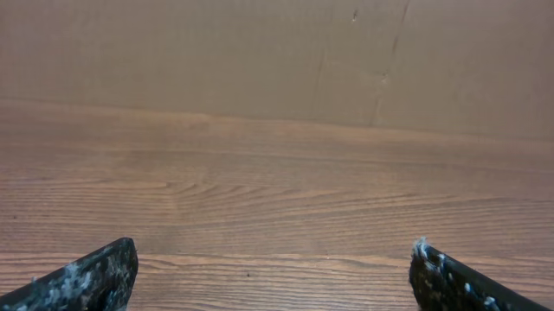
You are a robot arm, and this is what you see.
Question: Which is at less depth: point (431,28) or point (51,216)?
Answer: Point (51,216).

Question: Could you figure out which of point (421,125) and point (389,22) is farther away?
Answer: Point (421,125).

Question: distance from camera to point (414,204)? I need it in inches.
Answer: 16.1 inches.

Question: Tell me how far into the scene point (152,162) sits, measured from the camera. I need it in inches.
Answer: 16.6 inches.

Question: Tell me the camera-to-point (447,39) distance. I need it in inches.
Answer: 22.6 inches.

